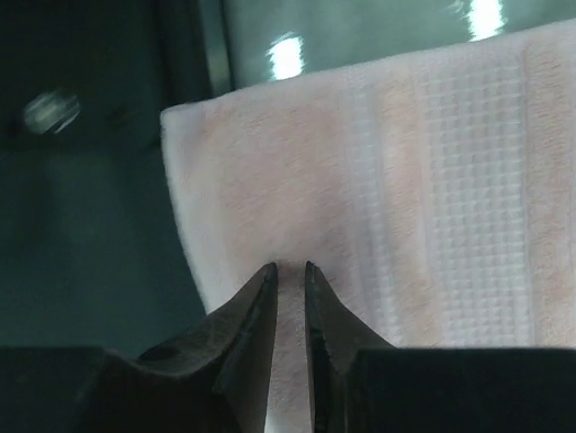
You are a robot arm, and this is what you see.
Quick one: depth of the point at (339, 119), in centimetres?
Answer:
Roughly 13.0 centimetres.
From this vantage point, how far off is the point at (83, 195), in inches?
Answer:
Roughly 6.3 inches.
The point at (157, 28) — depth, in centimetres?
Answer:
Roughly 13.6 centimetres.
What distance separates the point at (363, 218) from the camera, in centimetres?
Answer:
Roughly 13.6 centimetres.
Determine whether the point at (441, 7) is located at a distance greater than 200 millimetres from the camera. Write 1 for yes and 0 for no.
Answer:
0
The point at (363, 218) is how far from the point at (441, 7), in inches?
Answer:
Roughly 2.6 inches.
